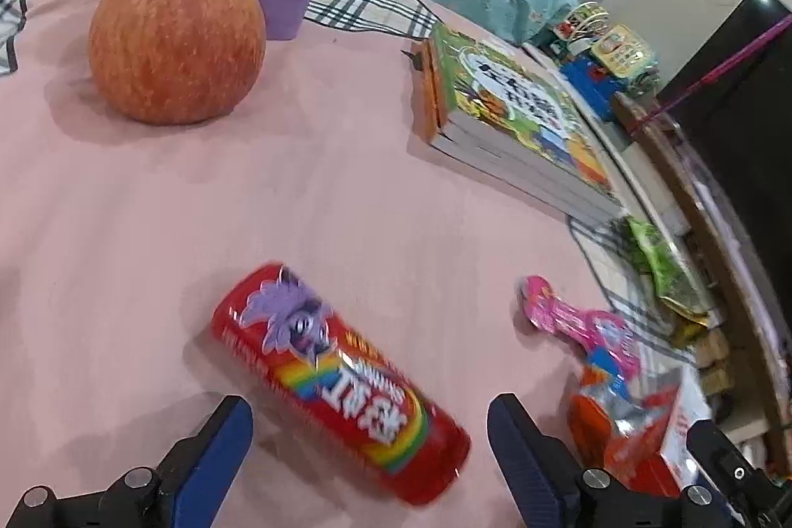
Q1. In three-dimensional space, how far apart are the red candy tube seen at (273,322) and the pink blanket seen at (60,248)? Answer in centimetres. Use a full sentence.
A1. Between the red candy tube seen at (273,322) and the pink blanket seen at (60,248), the distance is 9.0 centimetres.

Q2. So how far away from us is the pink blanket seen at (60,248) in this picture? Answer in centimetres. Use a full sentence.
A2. The distance between the lens and the pink blanket seen at (60,248) is 11.3 centimetres.

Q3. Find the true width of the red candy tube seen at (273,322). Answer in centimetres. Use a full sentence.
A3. To grasp the red candy tube seen at (273,322), the gripper must open about 2.9 centimetres.

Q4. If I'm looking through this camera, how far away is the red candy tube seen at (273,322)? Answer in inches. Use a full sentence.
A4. The distance between the lens and the red candy tube seen at (273,322) is 4.3 inches.

